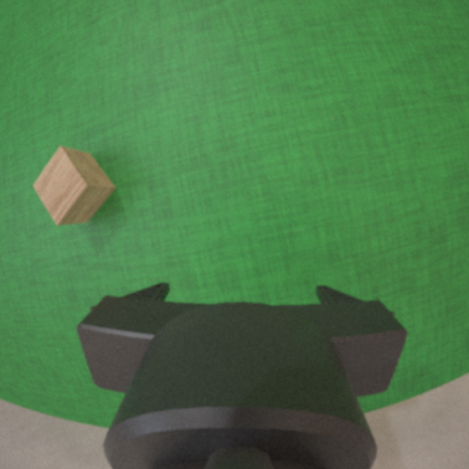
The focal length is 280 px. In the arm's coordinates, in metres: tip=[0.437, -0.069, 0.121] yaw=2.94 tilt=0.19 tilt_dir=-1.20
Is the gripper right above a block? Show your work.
Block: pixel (72, 186)
Spot straight below the gripper: (250, 269)
Offset right in the image ~ -0.139 m
Offset up in the image ~ 0.066 m
Image right, in the arm's axes = (cos(yaw), sin(yaw)) = (cos(2.94), sin(2.94)) = (-0.980, 0.200)
Image up, in the arm's axes = (-sin(yaw), cos(yaw)) = (-0.200, -0.980)
Move = offset right * image right + offset up * image up = -0.139 * (-0.980, 0.200) + 0.066 * (-0.200, -0.980) = (0.123, -0.092) m
New position = tip + move = (0.437, -0.069) + (0.123, -0.092) = (0.560, -0.161) m
Length of the move = sqrt(0.123**2 + (-0.092)**2) = 0.154 m
Lined up (within 0.02 m)? 0.154 >= 0.02, so no
